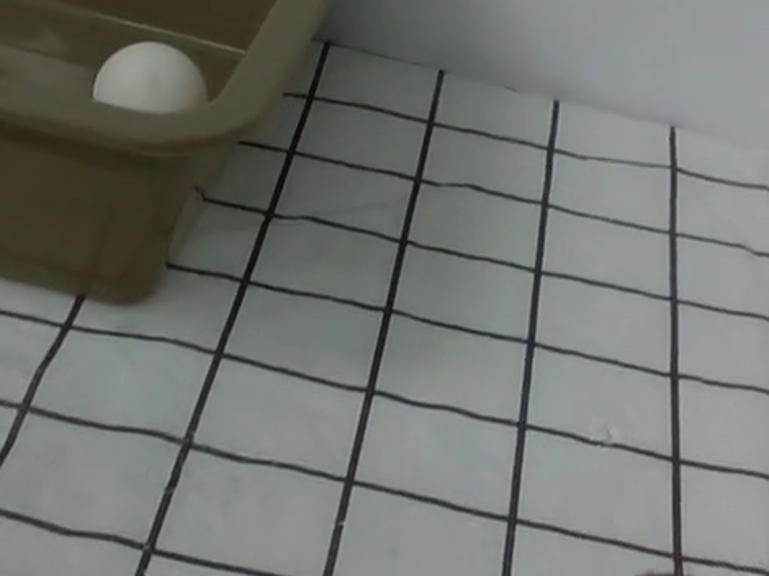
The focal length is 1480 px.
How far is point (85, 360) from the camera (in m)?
0.44
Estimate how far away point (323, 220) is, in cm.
51.8
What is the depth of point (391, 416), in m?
0.45
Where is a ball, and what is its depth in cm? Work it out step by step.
Pixel: (148, 81)
Endpoints: (95, 77), (203, 77)
Apparent span = 203 - 95 = 108 px
Actual span ≈ 3.7 cm
Depth = focal length × actual span / apparent span = 1480 × 3.7 / 108 = 50.7 cm
